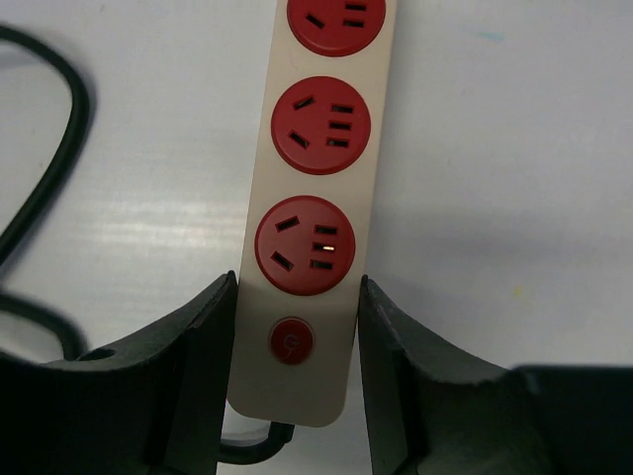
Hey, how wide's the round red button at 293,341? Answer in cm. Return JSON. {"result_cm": 1.5}
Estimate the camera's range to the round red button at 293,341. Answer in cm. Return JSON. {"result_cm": 13.2}
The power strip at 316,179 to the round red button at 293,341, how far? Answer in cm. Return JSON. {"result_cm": 5.6}
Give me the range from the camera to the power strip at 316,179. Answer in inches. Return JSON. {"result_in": 5.3}
